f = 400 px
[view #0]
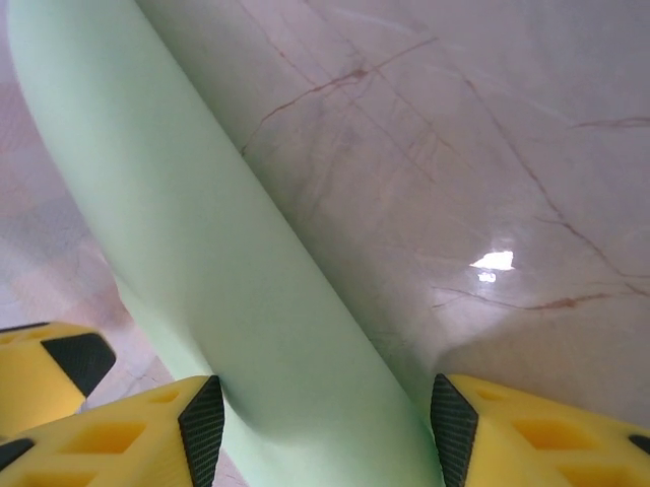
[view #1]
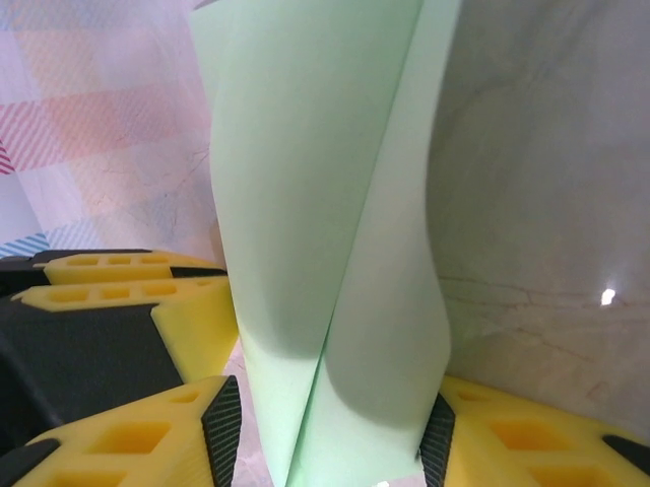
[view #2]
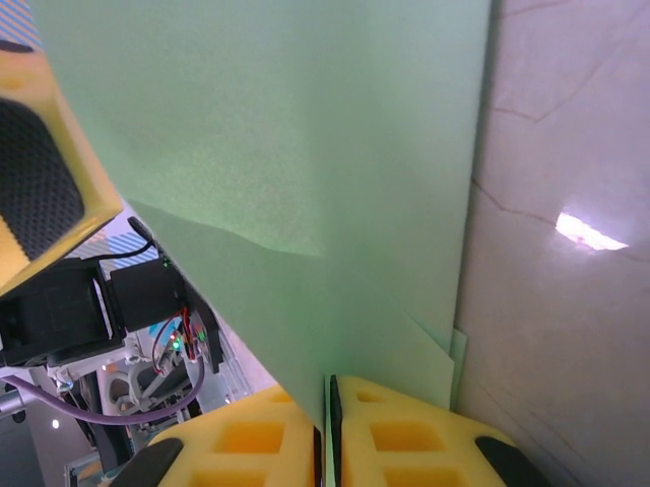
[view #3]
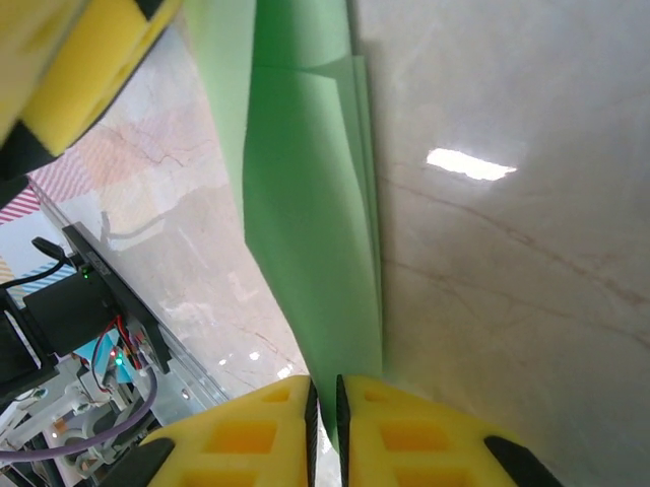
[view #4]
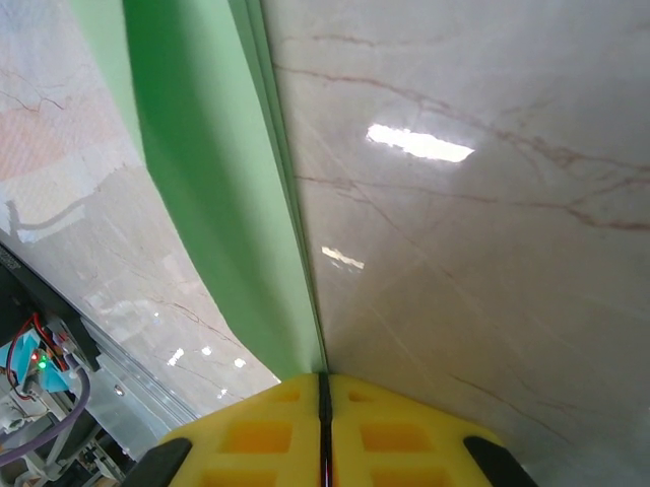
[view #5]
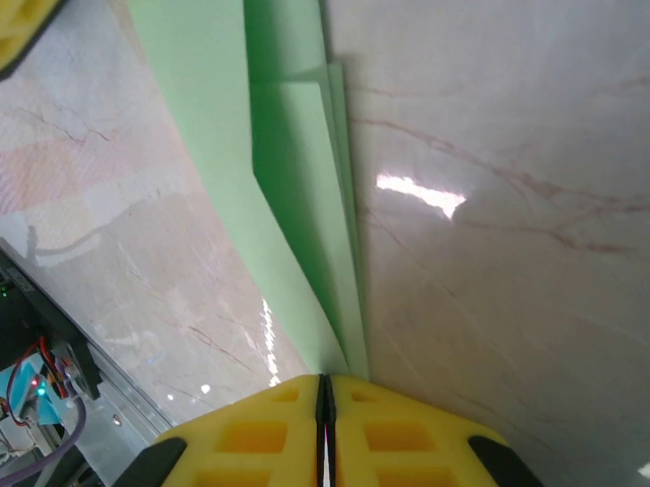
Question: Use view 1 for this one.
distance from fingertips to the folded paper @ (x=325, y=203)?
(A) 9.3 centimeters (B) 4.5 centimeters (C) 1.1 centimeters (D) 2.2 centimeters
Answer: B

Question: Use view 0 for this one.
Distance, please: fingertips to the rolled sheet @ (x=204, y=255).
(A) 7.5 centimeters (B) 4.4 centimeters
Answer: B

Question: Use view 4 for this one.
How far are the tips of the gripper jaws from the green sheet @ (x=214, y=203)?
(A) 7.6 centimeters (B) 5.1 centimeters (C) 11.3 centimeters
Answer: B

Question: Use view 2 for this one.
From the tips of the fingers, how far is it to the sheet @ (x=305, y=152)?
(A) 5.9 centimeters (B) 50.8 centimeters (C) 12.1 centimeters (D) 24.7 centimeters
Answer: A

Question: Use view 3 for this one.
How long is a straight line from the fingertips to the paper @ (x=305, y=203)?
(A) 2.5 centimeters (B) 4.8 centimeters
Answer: B

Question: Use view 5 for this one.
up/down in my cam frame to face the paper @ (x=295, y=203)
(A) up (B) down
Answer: A

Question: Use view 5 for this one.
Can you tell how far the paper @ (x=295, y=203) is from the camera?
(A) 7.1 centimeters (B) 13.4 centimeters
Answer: A

